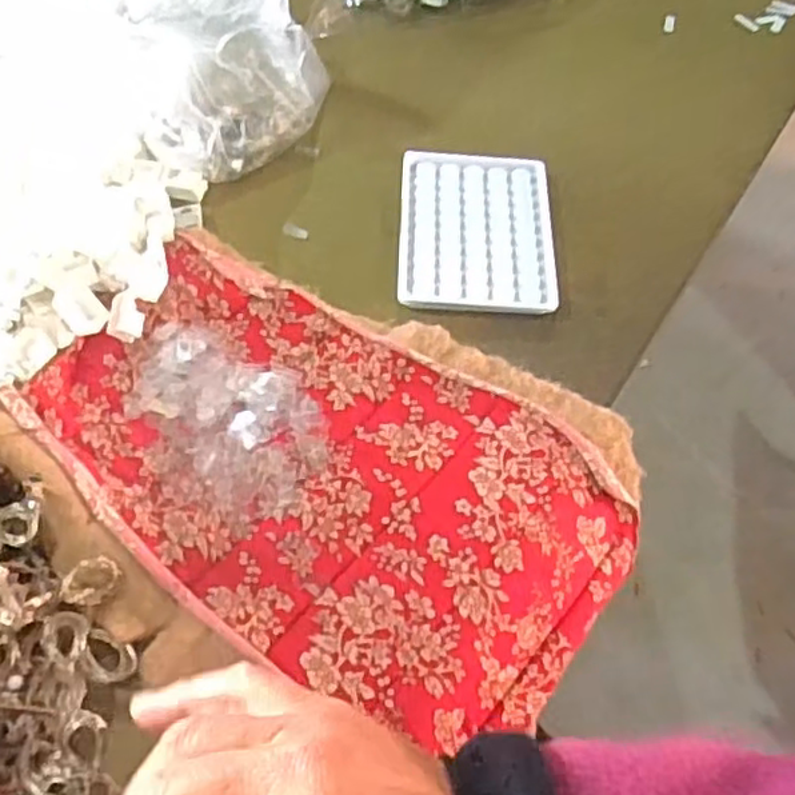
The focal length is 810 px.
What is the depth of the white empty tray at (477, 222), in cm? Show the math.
Endpoints: (477, 155), (478, 311)
Physical size ≈ 9.9 cm
Size in pixels = √((478 − 477)² + (311 − 155)²) = 156 px
Distance = focal length × physical size ÷ size in pixels = 810 × 9.9 ÷ 156 = 51.4 cm
